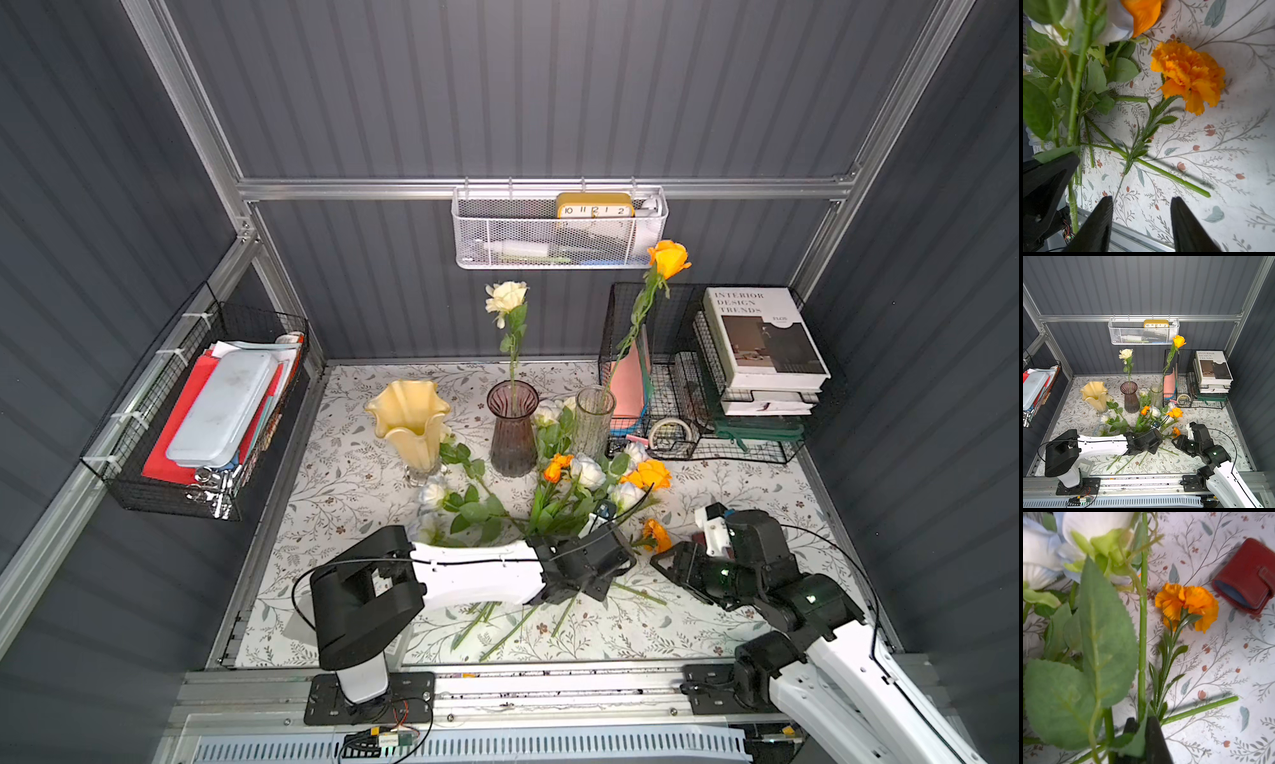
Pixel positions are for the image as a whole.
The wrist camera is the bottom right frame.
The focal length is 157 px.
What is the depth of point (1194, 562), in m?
0.24
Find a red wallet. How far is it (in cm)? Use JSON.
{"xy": [1249, 573], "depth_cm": 21.9}
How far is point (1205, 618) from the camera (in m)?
0.18
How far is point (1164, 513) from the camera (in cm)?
26.0
